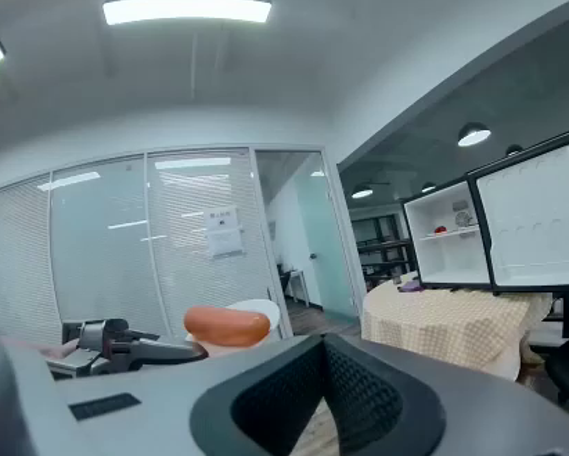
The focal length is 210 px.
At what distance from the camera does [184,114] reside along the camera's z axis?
199.8 centimetres

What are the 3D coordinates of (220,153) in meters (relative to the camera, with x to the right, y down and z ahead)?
(-0.638, -0.730, 2.025)

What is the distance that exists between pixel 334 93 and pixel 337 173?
1.015 m

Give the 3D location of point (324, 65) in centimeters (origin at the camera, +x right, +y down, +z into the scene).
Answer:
(43.5, -210.9, 231.5)

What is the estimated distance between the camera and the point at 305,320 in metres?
2.839

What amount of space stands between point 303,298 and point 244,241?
2300mm

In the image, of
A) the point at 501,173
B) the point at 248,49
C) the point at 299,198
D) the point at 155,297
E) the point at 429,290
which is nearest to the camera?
the point at 501,173

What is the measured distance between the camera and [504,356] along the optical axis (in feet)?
1.125

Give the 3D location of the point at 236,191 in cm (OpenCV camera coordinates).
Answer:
(-46.1, -33.9, 199.0)

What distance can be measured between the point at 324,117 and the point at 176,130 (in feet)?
5.556

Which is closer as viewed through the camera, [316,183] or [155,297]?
[155,297]

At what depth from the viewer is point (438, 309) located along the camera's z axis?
56.8 cm

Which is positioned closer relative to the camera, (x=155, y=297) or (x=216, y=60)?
(x=155, y=297)

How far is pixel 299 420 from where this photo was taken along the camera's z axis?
7.9cm

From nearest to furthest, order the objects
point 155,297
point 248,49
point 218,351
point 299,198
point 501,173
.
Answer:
point 218,351
point 501,173
point 155,297
point 248,49
point 299,198

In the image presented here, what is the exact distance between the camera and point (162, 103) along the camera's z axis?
1.954 meters

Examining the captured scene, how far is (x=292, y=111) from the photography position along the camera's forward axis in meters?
2.324

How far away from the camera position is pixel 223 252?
6.071 feet

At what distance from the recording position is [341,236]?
226.8 cm

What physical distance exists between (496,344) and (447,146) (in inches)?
126.10

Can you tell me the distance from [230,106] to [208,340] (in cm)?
245.0

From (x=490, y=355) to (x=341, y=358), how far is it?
0.715 metres

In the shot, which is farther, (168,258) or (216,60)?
(216,60)
